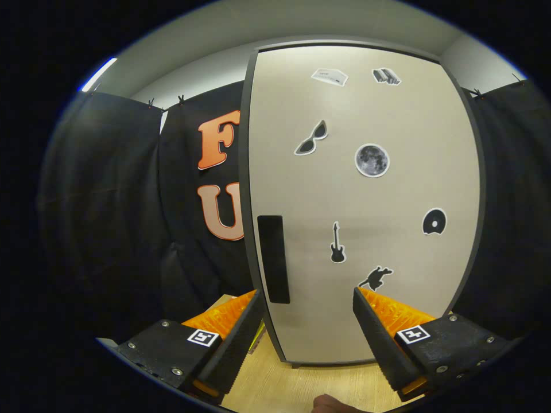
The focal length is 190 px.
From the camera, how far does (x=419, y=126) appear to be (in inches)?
6.87

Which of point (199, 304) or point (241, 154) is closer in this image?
point (241, 154)

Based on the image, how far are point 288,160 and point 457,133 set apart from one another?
0.855 feet

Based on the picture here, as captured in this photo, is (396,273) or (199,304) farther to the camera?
(199,304)

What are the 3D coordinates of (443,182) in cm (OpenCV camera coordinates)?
(22.3, -4.2, 17.6)

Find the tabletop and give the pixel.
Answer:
(304, 387)

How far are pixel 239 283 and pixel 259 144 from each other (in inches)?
32.85

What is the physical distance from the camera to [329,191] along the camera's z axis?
0.220m

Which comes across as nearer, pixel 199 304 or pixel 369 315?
pixel 369 315

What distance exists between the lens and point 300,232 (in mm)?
235

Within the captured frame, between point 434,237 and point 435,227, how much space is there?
17mm

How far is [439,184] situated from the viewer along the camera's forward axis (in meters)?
0.179

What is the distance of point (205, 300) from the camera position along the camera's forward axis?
2.994 ft

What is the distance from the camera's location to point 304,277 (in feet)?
0.799

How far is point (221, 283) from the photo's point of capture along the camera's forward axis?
0.918 m

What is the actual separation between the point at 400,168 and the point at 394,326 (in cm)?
20.5

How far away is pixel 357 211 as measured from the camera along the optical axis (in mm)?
215

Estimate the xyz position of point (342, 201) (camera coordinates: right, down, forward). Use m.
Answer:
(0.080, -0.007, 0.218)
